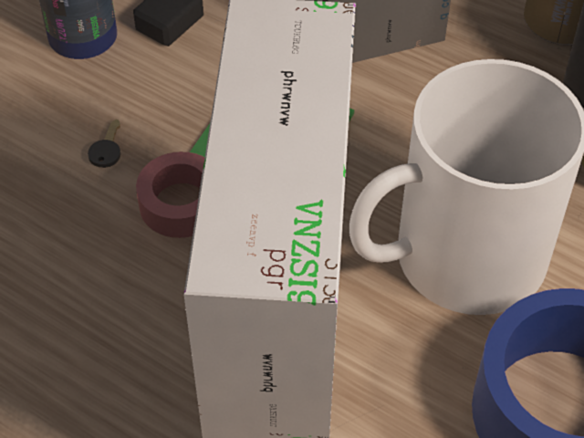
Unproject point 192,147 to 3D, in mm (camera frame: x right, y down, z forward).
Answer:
(-63, -45, 746)

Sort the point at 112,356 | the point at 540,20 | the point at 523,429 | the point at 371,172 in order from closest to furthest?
the point at 523,429, the point at 112,356, the point at 371,172, the point at 540,20

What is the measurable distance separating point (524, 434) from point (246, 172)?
20.4 centimetres

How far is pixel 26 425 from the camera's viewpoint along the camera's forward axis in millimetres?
629

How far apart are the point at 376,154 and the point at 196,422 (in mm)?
213

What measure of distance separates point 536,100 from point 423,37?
168mm

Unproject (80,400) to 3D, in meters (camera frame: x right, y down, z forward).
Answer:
(-0.114, 0.098, 0.638)

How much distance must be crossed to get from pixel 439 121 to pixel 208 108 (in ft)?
0.576

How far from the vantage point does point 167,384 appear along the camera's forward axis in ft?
2.113

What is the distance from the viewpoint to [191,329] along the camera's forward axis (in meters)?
0.465

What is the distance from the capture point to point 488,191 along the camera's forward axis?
0.583 m

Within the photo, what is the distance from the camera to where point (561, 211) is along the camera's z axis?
2.041ft

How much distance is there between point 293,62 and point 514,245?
0.175m

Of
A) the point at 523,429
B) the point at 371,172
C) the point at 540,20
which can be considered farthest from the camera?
the point at 540,20

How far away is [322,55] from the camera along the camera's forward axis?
0.519 m

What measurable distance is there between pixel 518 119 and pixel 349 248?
124 millimetres

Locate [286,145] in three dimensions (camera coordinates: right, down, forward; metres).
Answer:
(-0.002, -0.030, 0.488)

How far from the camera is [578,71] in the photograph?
28.96 inches

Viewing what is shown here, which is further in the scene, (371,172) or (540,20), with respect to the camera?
(540,20)

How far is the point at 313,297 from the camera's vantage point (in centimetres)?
44.3

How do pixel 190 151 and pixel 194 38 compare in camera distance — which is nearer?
pixel 190 151

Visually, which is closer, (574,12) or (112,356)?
(112,356)

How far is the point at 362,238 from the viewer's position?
63.4 centimetres
